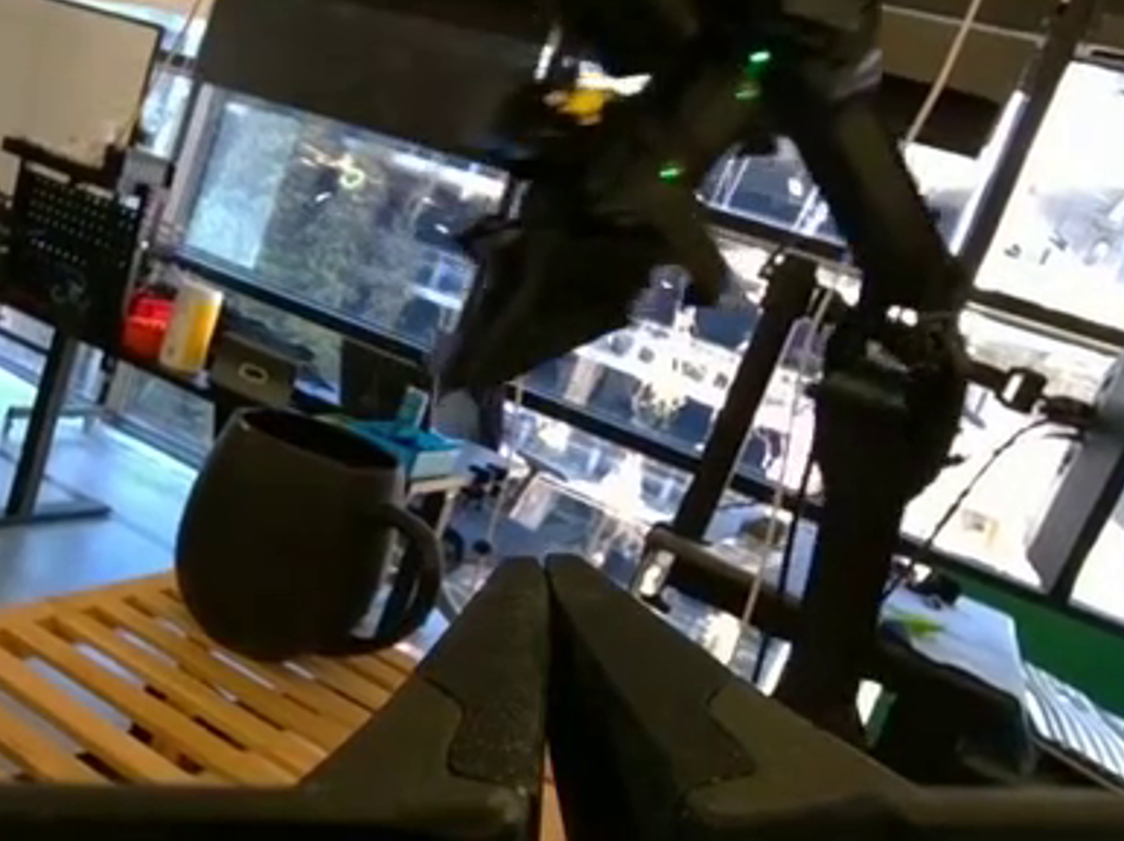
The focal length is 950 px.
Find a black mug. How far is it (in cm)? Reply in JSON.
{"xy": [295, 516], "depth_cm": 43.5}
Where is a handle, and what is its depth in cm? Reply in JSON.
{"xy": [391, 507], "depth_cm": 44.5}
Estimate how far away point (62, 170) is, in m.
2.51
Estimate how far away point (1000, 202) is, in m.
2.96
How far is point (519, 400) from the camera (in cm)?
360.5
